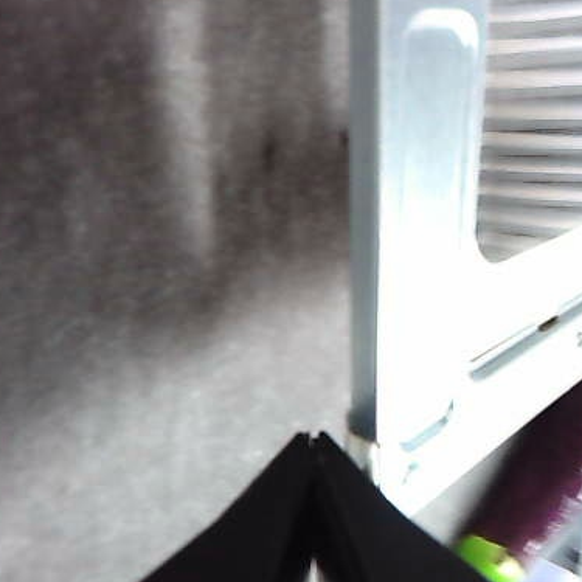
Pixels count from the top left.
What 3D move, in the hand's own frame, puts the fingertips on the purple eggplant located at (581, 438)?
It's 10.8 cm right, 7.6 cm down and 14.4 cm forward.
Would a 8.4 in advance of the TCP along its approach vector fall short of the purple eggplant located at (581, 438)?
No
